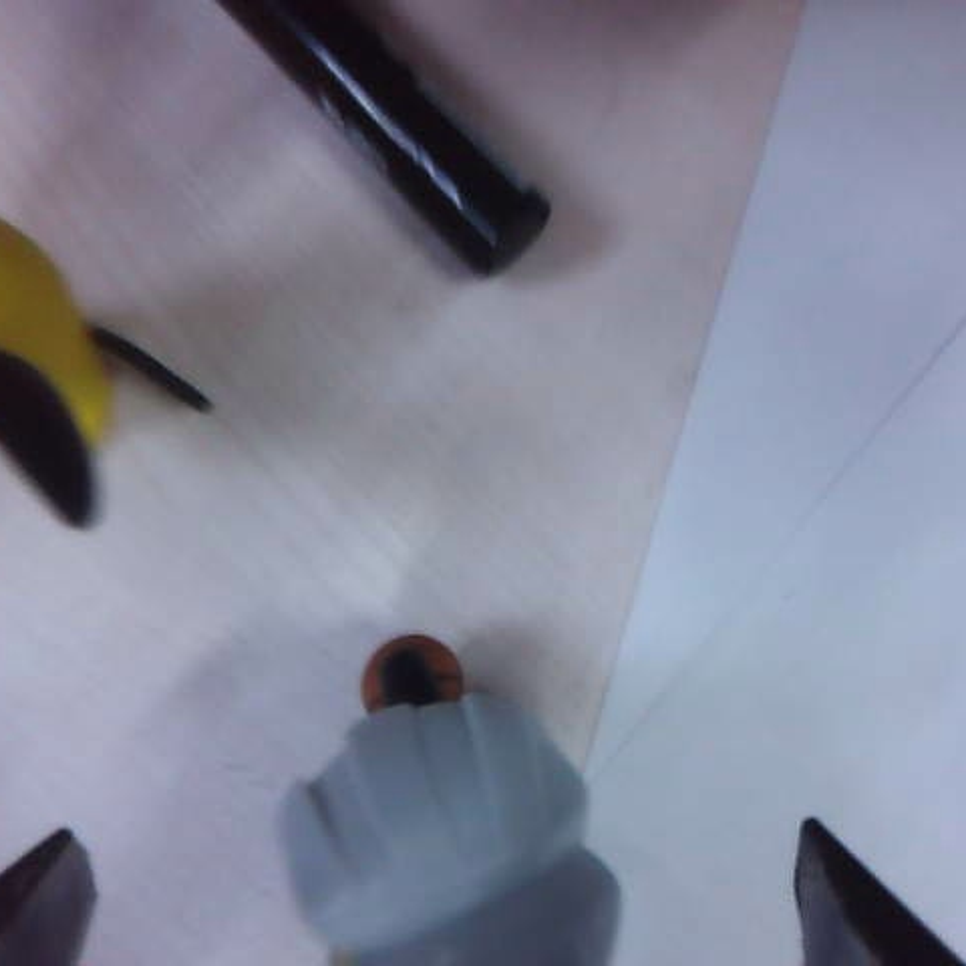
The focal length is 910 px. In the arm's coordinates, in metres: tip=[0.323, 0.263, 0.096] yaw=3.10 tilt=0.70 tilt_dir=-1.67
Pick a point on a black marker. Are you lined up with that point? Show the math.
Black marker: at (327, 49)
Going straight down, the gripper lands at: (448, 832)
Gap right in the image ≈ -0.027 m
Gap up in the image ≈ 0.118 m
Image right, in the arm's axes = (cos(yaw), sin(yaw)) = (cos(3.10), sin(3.10)) = (-0.999, 0.042)
Image up, in the arm's axes = (-sin(yaw), cos(yaw)) = (-0.042, -0.999)
Move = gap right × image right + gap up × image up = -0.027 × (-0.999, 0.042) + 0.118 × (-0.042, -0.999) = (0.022, -0.119) m
New position = tip + move = (0.323, 0.263) + (0.022, -0.119) = (0.345, 0.144) m
Length of the move = √(0.022² + (-0.119)²) = 0.121 m
Lined up (within 0.02 m)? 0.121 ≥ 0.02, so no
